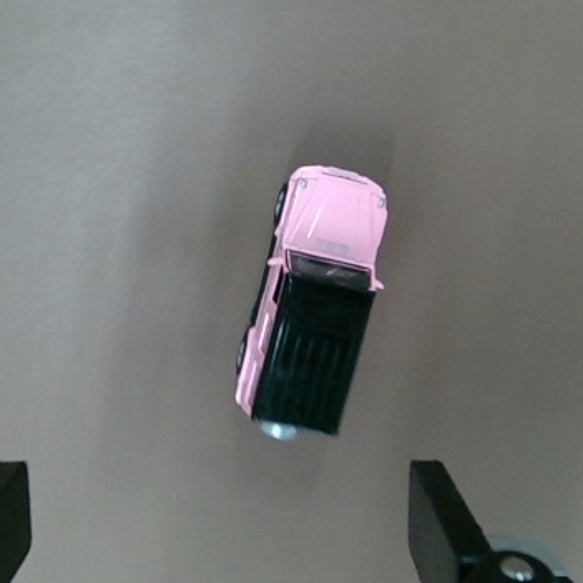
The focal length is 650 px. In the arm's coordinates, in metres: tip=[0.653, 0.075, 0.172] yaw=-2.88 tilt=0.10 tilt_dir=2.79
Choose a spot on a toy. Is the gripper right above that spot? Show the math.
Toy: pixel (298, 352)
Where the gripper would land: (214, 303)
Offset right in the image: about 0.037 m
Offset up in the image: about -0.012 m
Image right, in the arm's axes = (cos(yaw), sin(yaw)) = (cos(-2.88), sin(-2.88)) = (-0.966, -0.259)
Image up, in the arm's axes = (-sin(yaw), cos(yaw)) = (0.259, -0.966)
Move = offset right * image right + offset up * image up = 0.037 * (-0.966, -0.259) + (-0.012) * (0.259, -0.966) = (-0.039, 0.002) m
Goal = tip + move = (0.653, 0.075) + (-0.039, 0.002) = (0.614, 0.077) m
Length of the move = sqrt((-0.039)^2 + 0.002^2) = 0.039 m
Lined up (within 0.02 m)? 0.039 >= 0.02, so no
